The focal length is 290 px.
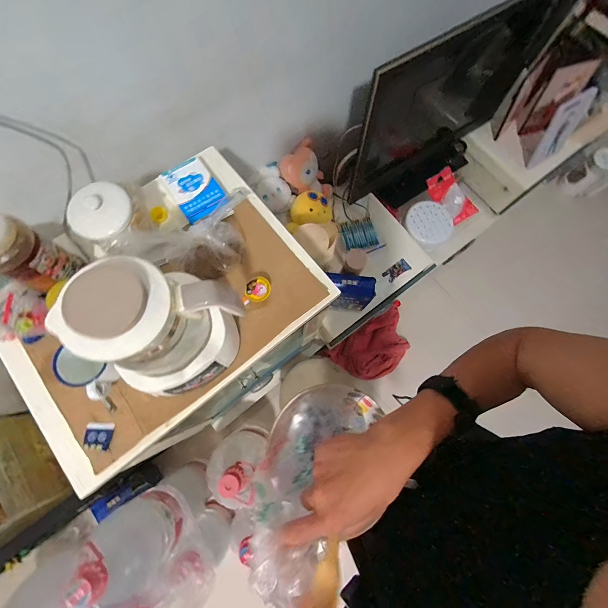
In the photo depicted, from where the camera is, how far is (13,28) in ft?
1.472

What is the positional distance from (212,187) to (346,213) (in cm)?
67.4

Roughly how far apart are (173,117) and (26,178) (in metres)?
0.330

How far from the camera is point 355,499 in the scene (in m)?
0.267

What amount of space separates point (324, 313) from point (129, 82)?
30.53 inches

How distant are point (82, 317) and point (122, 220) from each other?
257 mm

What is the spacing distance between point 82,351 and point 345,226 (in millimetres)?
913

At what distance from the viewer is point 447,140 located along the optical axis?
1.219m

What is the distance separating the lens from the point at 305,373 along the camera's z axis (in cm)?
105.2

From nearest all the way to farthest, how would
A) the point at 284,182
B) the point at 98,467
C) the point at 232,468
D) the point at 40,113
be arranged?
the point at 98,467, the point at 40,113, the point at 232,468, the point at 284,182

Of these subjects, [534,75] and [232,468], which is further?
[534,75]

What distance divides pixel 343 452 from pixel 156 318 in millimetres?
236

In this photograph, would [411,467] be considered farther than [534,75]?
No

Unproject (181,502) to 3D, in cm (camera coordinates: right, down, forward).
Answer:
(-34.6, 56.2, 82.1)

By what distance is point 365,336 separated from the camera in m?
1.257

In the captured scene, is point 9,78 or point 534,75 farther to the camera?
point 534,75

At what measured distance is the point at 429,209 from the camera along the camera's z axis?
44.96 inches

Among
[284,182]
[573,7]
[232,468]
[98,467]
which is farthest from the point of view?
[573,7]

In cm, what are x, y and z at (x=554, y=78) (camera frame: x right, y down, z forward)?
(98.7, -88.8, 114.3)

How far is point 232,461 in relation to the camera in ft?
3.017

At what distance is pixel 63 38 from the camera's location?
1.627ft

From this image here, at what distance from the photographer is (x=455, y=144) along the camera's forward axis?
48.07 inches

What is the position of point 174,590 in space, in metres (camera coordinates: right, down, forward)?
(-0.350, 0.772, 0.783)
